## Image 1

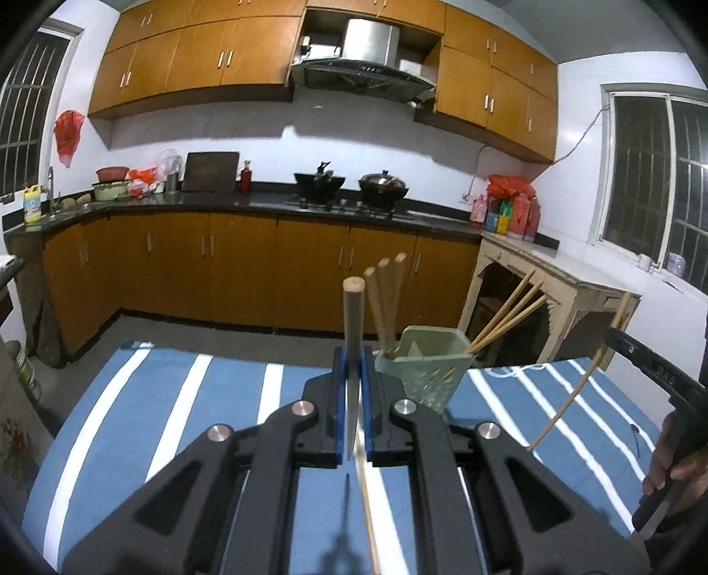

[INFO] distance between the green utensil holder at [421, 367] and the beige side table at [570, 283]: 90 cm
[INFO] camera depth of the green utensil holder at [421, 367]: 31 cm
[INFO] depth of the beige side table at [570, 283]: 79 cm
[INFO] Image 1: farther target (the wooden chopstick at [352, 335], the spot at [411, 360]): the spot at [411, 360]
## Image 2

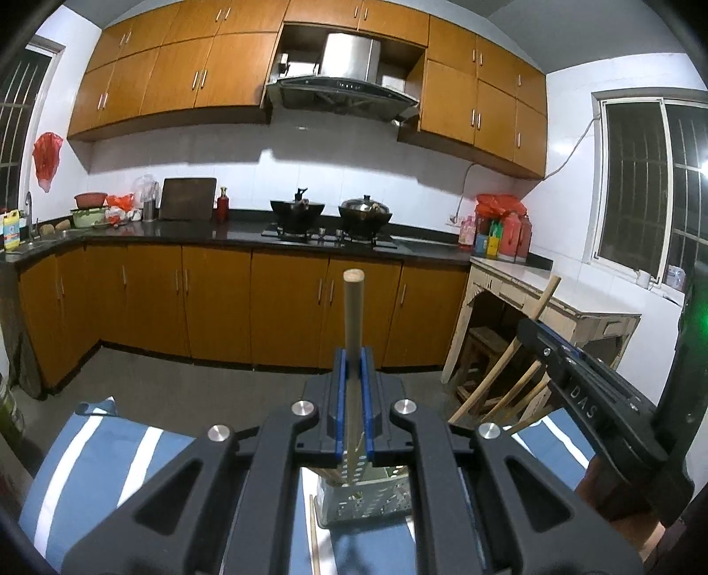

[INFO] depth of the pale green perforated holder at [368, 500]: 22 cm
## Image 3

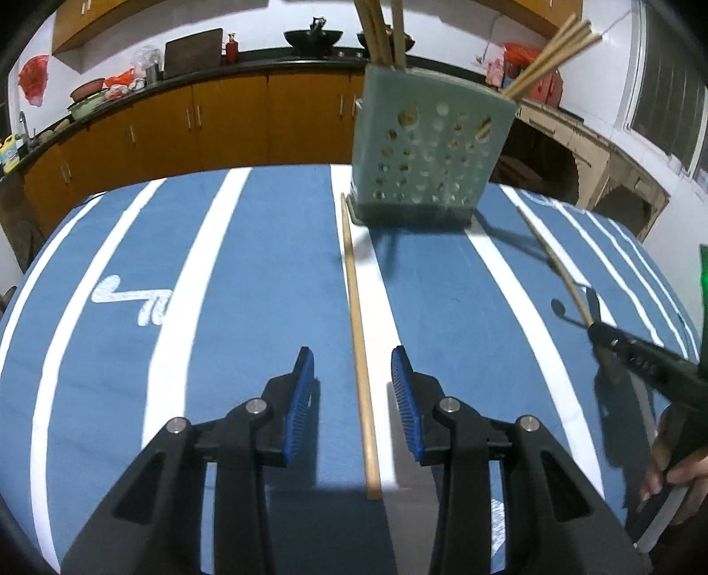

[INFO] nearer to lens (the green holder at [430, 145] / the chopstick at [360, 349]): the chopstick
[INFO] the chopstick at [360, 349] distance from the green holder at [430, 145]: 16 cm
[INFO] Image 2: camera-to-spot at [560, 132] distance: 134 cm
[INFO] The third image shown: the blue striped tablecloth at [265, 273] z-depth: 19 cm
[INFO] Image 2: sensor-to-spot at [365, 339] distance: 151 cm
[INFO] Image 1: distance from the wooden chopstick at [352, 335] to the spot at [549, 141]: 238 cm
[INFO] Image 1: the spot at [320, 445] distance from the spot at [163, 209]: 160 cm
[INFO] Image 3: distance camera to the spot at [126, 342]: 14 cm
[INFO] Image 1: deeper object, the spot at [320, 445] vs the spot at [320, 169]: the spot at [320, 169]
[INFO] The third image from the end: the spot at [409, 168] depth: 183 cm
